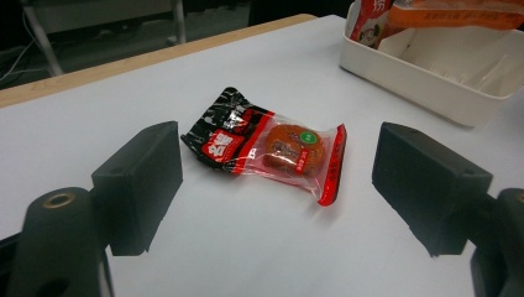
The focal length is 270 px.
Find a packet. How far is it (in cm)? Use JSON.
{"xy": [245, 139], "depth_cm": 27.2}
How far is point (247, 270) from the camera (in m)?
0.189
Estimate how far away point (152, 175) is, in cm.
7.8
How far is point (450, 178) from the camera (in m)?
0.072
